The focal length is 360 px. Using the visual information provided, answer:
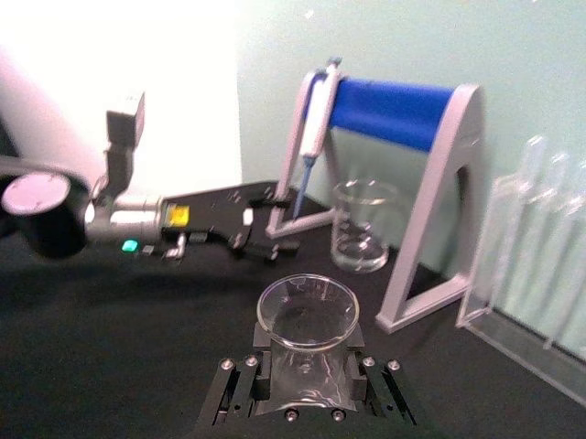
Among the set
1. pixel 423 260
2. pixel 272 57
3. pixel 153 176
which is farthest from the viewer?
pixel 153 176

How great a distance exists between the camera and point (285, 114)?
84.0 centimetres

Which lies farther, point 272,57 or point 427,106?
point 272,57

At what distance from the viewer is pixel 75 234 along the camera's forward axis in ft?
1.22

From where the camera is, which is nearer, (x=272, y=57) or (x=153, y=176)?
(x=272, y=57)

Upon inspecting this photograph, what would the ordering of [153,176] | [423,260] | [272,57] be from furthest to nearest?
[153,176] > [272,57] > [423,260]

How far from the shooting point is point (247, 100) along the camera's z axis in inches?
39.32

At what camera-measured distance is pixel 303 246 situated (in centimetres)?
60.4

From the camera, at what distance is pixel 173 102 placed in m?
0.98

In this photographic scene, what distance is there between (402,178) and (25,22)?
878 mm

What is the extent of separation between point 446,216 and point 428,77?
19.2 cm

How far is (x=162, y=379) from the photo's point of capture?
355mm

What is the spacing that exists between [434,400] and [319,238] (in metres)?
0.34

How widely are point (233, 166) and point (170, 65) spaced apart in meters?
0.34

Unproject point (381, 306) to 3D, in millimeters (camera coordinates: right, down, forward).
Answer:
(116, 112, 461)

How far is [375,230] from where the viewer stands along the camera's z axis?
20.11 inches

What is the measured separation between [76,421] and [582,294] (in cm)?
50.5

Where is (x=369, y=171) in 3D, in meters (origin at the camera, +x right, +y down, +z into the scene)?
(0.138, -0.085, 0.633)

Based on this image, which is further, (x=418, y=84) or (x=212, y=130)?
(x=212, y=130)

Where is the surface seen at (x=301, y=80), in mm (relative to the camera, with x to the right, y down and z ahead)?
(23, -291, 748)

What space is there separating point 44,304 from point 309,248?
38.2cm

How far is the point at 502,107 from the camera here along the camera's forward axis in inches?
16.05

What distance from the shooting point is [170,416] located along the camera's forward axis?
0.32 metres
